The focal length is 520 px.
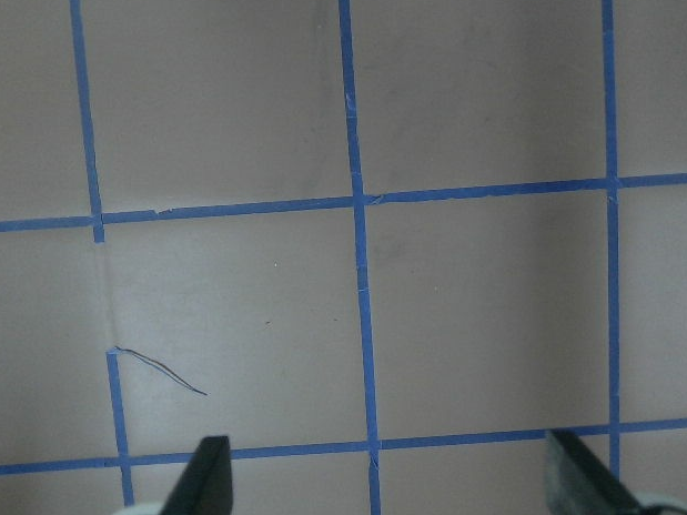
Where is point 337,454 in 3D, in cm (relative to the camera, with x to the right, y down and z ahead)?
(-0.5, 19.4, 50.8)

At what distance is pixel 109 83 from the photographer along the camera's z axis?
0.471 metres

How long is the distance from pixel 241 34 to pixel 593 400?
47.9 cm

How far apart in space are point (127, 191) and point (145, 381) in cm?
18.2

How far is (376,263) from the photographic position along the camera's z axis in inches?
19.21

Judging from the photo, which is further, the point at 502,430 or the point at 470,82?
the point at 502,430

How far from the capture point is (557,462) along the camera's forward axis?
13.5 cm

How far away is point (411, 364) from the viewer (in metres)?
0.498

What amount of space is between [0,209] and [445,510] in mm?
518

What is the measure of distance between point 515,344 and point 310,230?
8.88 inches

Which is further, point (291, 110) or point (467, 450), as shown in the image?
point (467, 450)

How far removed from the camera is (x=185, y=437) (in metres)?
0.506

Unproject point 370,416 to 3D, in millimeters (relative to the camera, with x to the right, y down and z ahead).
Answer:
(26, 156, 504)

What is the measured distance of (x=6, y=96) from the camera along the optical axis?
473 mm

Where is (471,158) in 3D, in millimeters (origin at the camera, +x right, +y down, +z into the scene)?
(118, -92, 478)

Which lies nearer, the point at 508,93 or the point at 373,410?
the point at 508,93

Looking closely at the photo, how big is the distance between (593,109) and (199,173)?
1.207 ft

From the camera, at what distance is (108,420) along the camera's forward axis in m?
0.504

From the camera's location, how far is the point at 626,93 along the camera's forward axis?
47.1 cm

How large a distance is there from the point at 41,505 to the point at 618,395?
581 mm

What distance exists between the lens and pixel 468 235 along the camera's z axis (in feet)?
1.592
